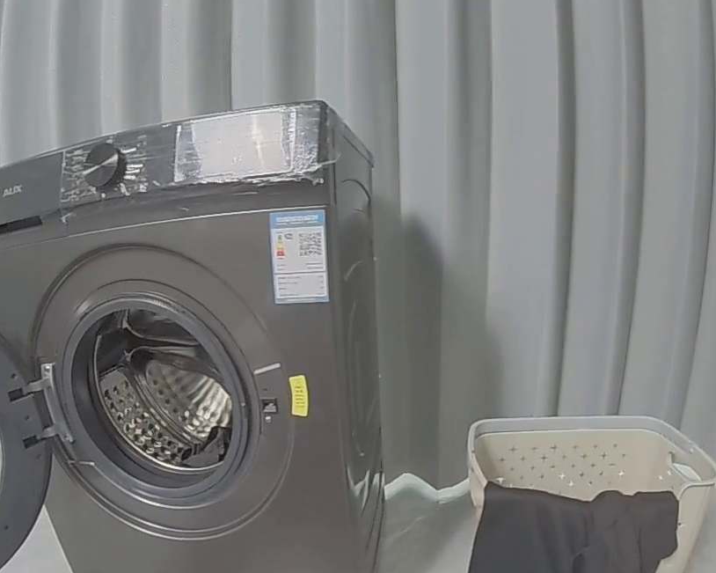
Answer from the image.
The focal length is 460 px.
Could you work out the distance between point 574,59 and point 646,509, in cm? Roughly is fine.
100 cm
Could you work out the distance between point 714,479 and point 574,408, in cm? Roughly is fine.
60 cm
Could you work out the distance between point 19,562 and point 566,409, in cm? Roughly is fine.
149 cm
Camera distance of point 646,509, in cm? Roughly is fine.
49 cm
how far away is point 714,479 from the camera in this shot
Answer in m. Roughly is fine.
0.50 m
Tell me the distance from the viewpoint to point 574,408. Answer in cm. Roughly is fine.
109 cm
